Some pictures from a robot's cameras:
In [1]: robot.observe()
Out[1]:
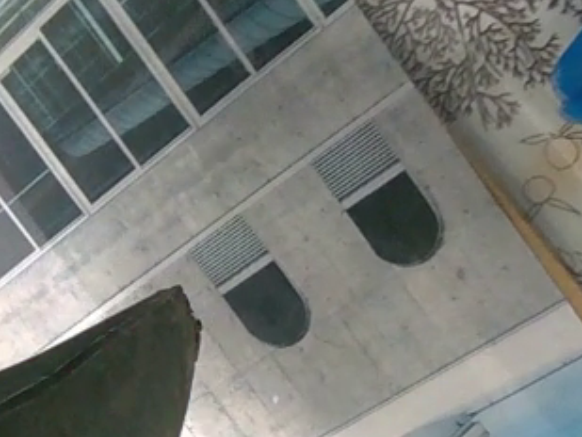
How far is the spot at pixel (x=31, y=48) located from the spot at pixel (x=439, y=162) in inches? 3.6
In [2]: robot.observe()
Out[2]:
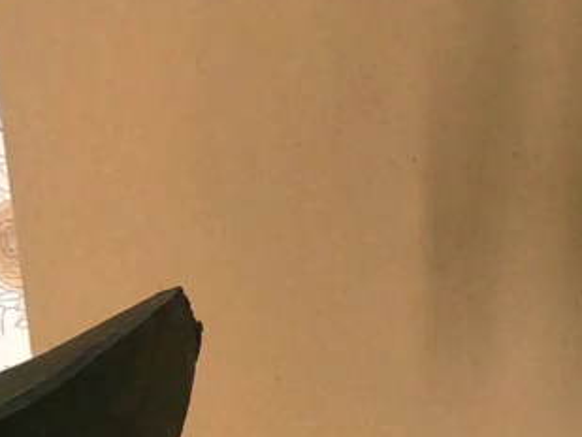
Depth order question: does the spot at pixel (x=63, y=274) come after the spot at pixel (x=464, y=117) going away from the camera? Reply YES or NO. YES
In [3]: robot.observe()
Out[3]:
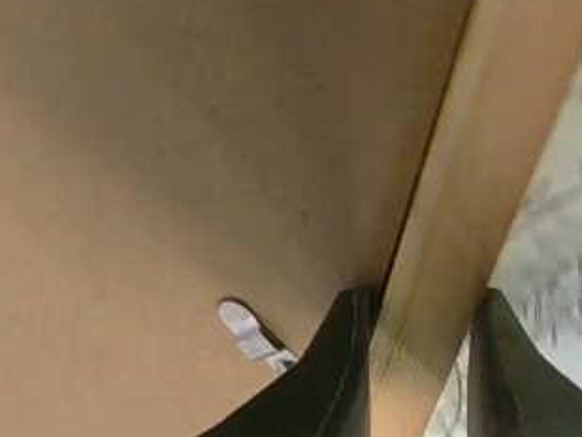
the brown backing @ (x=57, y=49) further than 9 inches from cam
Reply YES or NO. NO
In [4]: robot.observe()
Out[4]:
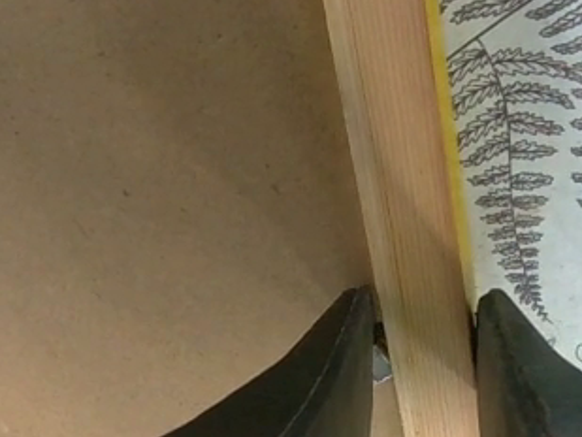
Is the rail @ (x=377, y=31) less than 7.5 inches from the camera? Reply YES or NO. YES
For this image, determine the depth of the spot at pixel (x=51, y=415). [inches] 7.1
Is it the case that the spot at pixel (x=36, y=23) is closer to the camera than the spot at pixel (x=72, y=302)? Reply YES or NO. YES
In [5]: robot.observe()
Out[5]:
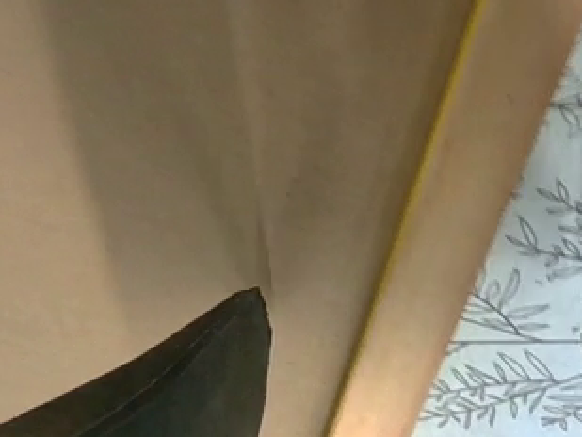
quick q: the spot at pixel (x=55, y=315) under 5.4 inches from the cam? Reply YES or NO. NO
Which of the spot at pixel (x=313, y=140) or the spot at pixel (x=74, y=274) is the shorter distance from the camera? spot at pixel (x=313, y=140)
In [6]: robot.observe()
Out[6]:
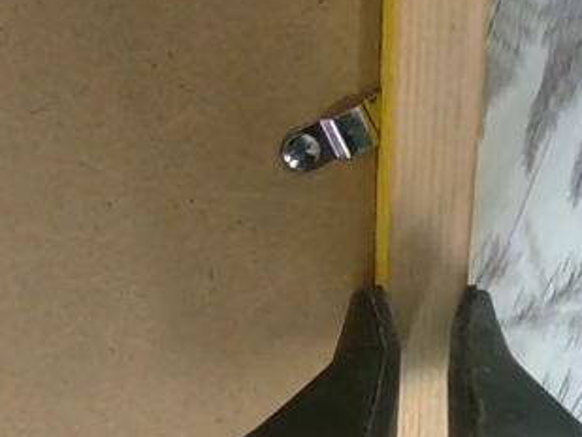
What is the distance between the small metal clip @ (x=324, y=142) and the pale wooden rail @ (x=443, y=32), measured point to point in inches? 1.1
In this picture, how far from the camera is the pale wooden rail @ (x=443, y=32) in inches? 4.9
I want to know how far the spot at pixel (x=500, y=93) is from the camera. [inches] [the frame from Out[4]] 5.4
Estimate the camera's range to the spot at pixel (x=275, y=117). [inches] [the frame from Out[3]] 5.4
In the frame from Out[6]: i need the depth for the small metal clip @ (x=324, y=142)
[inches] 5.5
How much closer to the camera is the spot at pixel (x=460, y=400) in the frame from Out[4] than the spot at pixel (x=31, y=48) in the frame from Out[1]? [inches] 1.3
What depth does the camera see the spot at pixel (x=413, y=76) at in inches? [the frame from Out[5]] 5.3
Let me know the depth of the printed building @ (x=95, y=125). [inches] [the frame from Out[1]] 7.3
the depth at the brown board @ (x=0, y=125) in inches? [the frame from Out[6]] 5.4
